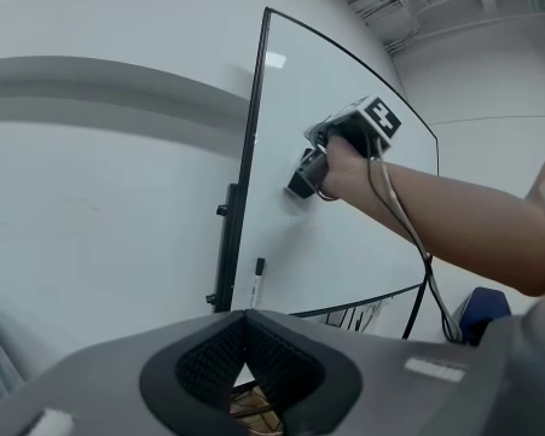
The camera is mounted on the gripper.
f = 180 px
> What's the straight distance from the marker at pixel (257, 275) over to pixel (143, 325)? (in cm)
Somewhere around 54.1 centimeters.
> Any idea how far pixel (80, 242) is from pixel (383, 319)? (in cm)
They're about 203.1 centimeters apart.
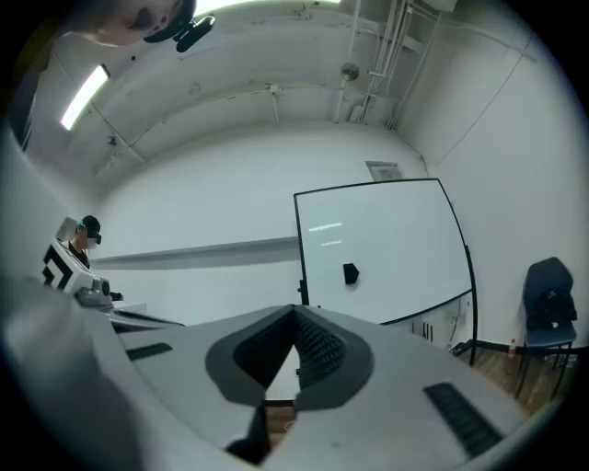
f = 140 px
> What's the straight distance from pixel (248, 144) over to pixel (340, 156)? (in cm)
Somewhere around 107.1 centimeters.
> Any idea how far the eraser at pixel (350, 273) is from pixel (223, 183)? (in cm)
They're about 131.8 centimeters apart.
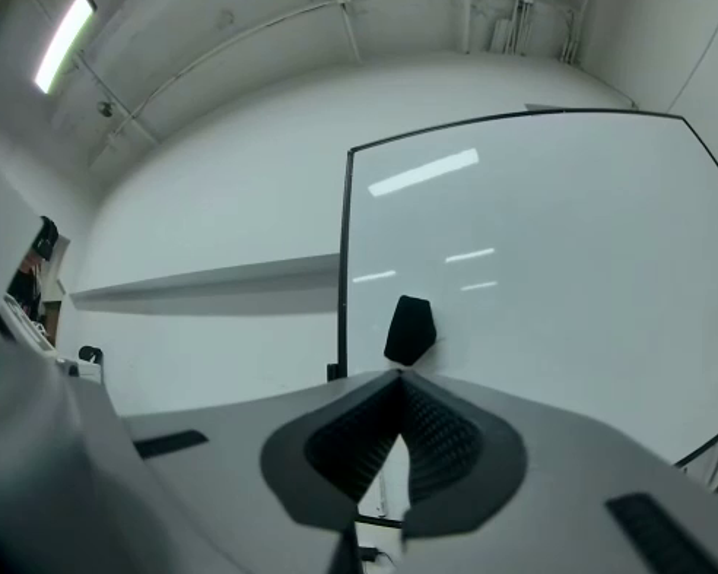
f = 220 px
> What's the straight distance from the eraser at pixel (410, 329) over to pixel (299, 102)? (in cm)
Somewhere around 151.2 centimeters.
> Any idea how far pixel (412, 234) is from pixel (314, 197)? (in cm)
They're about 51.1 centimeters apart.
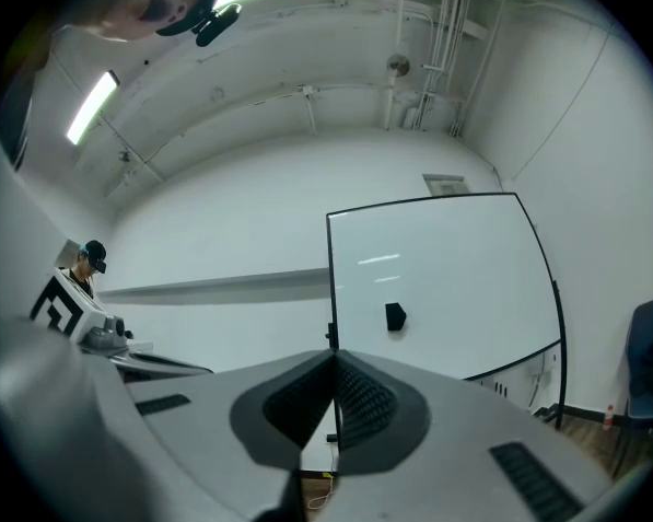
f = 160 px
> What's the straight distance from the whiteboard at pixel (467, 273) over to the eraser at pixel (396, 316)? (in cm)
Somewhere around 39.4 centimeters.
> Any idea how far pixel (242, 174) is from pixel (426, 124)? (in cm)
They're about 215.4 centimeters apart.
